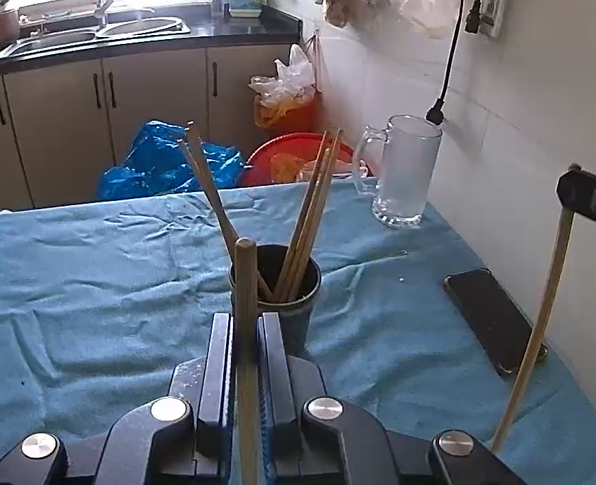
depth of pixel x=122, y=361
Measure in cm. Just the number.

39.0

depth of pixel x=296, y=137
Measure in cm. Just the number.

106.6

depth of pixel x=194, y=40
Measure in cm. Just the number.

128.8

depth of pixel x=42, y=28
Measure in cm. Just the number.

143.9

